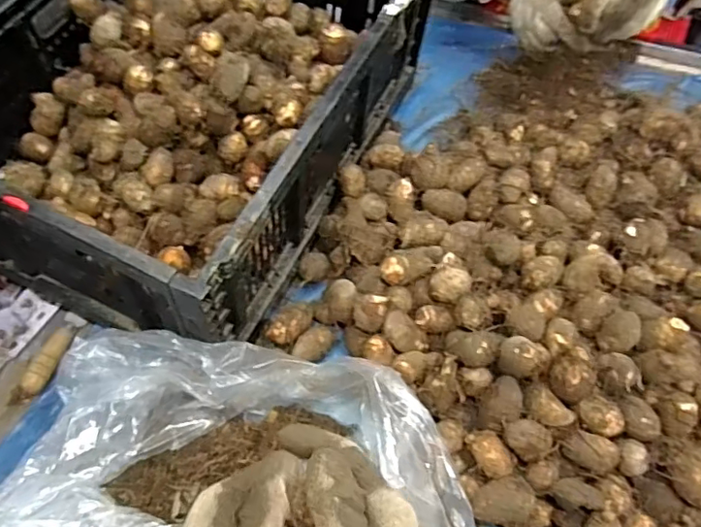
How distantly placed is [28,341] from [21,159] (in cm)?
23.3

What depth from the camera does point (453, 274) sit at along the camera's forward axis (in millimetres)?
637

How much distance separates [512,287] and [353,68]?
0.31 meters

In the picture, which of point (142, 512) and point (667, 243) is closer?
point (142, 512)

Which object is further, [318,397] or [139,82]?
[139,82]

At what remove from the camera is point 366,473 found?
33.2 cm

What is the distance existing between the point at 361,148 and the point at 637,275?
0.40 metres

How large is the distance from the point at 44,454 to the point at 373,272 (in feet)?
1.33

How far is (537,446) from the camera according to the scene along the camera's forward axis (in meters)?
0.54

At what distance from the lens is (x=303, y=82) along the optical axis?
0.78m

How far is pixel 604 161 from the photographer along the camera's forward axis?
0.77m

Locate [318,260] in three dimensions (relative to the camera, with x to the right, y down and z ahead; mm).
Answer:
(-43, 0, 724)

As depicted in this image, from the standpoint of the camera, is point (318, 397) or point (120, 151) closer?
point (318, 397)

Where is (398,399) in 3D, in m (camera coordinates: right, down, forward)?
(0.045, 0.130, 0.516)

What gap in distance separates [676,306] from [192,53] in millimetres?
658

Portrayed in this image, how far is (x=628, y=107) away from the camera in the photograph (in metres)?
0.83

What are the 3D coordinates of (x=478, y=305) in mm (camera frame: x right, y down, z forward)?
(140, 49, 620)

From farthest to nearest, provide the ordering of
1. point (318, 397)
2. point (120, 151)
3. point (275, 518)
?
point (120, 151) > point (318, 397) > point (275, 518)

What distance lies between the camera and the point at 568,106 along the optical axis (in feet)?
2.75

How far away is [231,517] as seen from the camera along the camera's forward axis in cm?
31.2

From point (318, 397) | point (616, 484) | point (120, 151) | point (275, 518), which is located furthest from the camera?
point (120, 151)

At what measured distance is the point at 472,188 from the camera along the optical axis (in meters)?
0.75

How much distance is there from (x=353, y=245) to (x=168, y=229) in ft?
0.71
